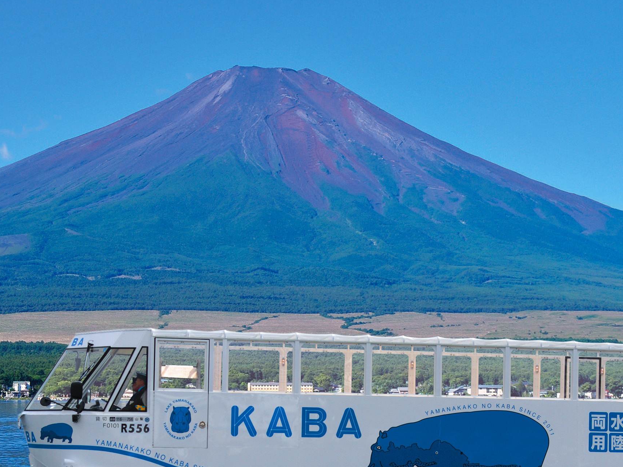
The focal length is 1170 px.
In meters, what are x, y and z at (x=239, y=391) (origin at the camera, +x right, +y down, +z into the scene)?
(-1.54, 3.37, 24.90)

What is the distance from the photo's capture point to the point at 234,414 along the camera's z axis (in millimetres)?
24614

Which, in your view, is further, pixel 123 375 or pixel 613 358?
pixel 613 358

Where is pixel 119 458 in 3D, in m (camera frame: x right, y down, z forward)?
(-3.94, 4.64, 23.86)

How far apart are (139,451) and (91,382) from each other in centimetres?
175

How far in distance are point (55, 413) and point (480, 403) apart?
31.0 ft

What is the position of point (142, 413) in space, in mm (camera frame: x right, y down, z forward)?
(-3475, 3705, 23967)

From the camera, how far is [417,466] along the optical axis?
26.2 m

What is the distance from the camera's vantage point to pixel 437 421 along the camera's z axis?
85.5 ft

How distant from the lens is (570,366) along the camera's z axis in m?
27.6

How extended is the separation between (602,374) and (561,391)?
1261 millimetres

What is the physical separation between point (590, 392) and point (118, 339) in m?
11.3

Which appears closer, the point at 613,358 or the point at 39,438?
the point at 39,438

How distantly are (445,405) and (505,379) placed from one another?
174 cm

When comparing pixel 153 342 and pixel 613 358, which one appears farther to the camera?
pixel 613 358

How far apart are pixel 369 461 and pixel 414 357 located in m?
2.58

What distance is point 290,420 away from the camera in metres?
25.1

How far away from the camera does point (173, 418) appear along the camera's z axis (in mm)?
24219

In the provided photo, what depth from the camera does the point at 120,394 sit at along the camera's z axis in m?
24.0

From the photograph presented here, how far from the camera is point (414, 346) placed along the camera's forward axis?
2654 cm

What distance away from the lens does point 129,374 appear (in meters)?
24.1
